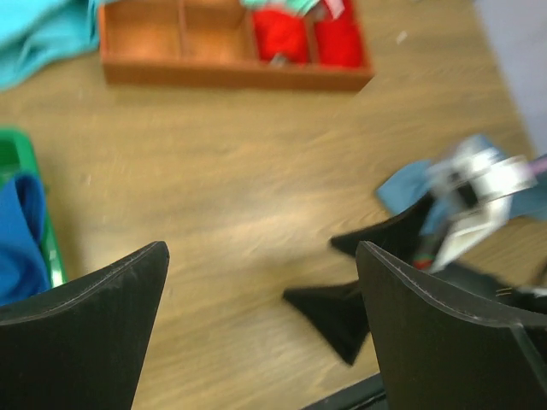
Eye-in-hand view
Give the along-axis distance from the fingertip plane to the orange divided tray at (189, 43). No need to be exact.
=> Looks like 14 in.
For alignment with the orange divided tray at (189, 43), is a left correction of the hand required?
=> Yes.
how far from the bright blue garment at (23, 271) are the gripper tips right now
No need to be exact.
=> The bright blue garment at (23, 271) is 10 in away.
